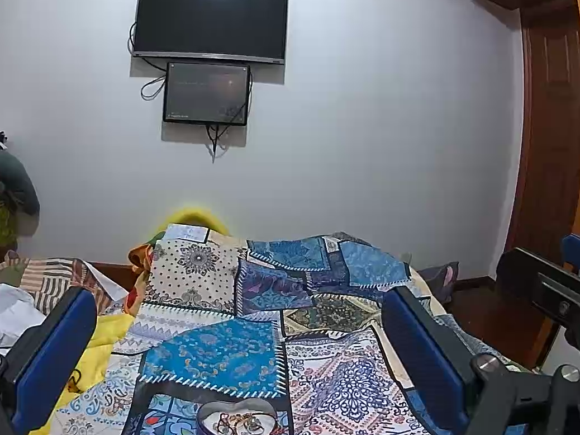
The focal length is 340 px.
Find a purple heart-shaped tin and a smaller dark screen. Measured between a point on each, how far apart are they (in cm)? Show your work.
Purple heart-shaped tin: at (241, 430), depth: about 34.1 cm
Smaller dark screen: at (206, 93), depth: about 154.6 cm
Gap in the image plane: about 76.1 cm
Depth gap = 154.6 - 34.1 = 120.5 cm
Total distance = sqrt(gap in the image plane^2 + depth gap^2) = sqrt(76.1^2 + 120.5^2) = 142.5 cm
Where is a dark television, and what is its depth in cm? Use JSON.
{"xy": [210, 18], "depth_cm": 148.8}
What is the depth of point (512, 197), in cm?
184.0
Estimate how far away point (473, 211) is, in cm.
186.7
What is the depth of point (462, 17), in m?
1.628
